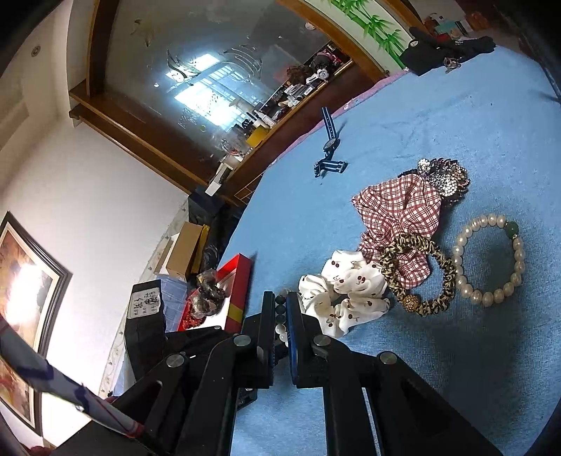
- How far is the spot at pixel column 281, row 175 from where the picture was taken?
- 23.9 inches
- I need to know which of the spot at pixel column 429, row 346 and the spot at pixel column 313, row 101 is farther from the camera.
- The spot at pixel column 313, row 101
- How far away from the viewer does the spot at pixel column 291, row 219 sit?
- 15.6 inches
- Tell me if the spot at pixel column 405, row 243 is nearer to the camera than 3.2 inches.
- No
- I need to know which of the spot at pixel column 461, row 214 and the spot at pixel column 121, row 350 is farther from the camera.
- The spot at pixel column 121, row 350
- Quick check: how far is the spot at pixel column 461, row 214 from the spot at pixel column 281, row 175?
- 20.6 inches
